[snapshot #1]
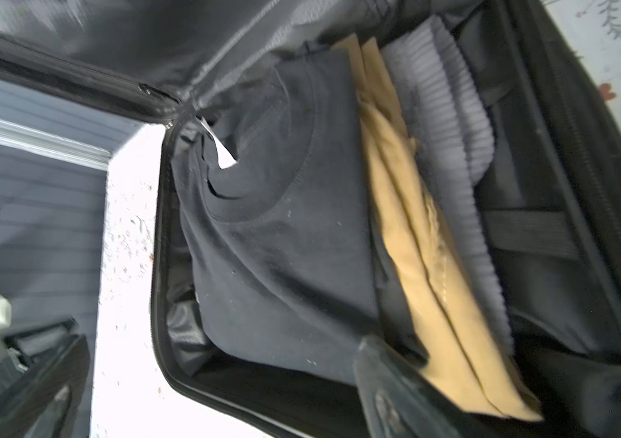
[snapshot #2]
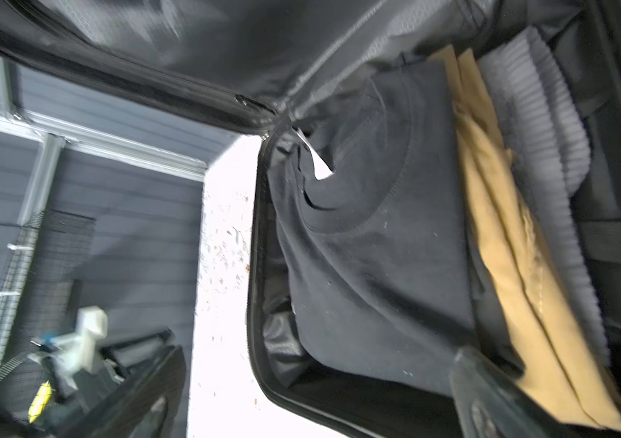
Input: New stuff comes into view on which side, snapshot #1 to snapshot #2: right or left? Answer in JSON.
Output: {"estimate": "left"}
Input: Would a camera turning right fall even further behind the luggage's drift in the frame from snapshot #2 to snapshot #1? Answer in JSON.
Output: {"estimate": "yes"}
